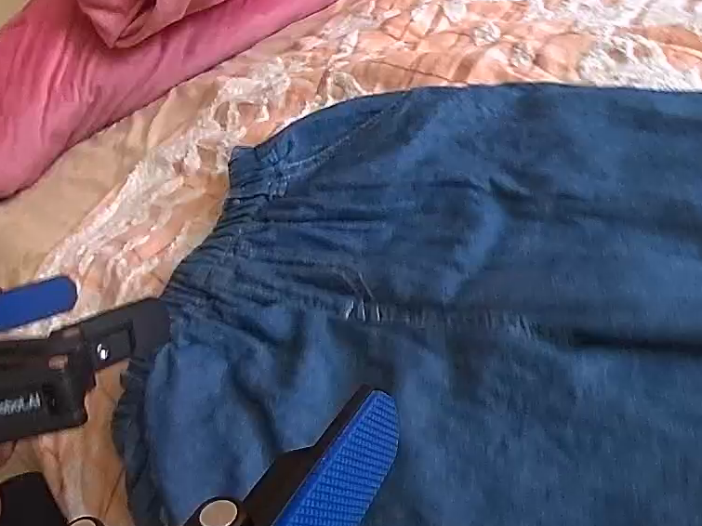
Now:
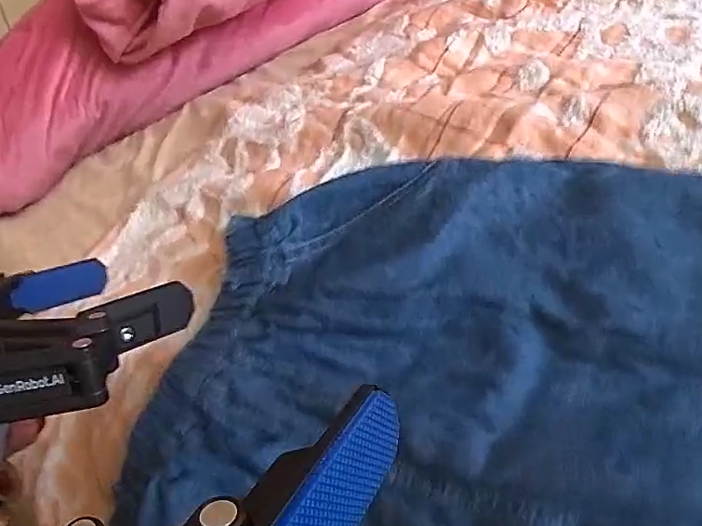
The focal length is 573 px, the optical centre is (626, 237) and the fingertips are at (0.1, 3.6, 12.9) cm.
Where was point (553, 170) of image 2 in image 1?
[506, 91]
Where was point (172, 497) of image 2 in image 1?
[180, 360]
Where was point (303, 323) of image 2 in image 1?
[300, 214]
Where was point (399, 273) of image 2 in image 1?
[381, 169]
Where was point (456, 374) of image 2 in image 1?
[430, 239]
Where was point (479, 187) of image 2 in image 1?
[446, 105]
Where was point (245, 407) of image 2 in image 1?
[249, 283]
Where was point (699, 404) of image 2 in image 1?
[629, 241]
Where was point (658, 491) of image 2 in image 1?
[597, 293]
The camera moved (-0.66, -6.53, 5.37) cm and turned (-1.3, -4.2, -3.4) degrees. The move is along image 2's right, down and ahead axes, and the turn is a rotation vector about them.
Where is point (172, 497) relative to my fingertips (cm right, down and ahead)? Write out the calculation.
Match in image 1: (180, 360)
Lens distortion: too large to triangulate
Depth by eye ≈ 15.7 cm
Right of the camera ≈ -18.3 cm
Down from the camera ≈ 10.5 cm
Offset = (right, down, depth) - fingertips = (-18.3, 10.5, 15.7) - (0.1, 3.6, 12.9) = (-18.4, 6.9, 2.8) cm
Would the fingertips close on that exact spot? no
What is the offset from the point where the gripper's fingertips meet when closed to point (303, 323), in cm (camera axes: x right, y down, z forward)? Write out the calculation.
Match in image 1: (300, 214)
Lens distortion: too large to triangulate
Depth by eye ≈ 22.4 cm
Right of the camera ≈ -14.4 cm
Down from the camera ≈ 3.9 cm
Offset = (right, down, depth) - fingertips = (-14.4, 3.9, 22.4) - (0.1, 3.6, 12.9) = (-14.5, 0.3, 9.5) cm
Would the fingertips close on that exact spot? no
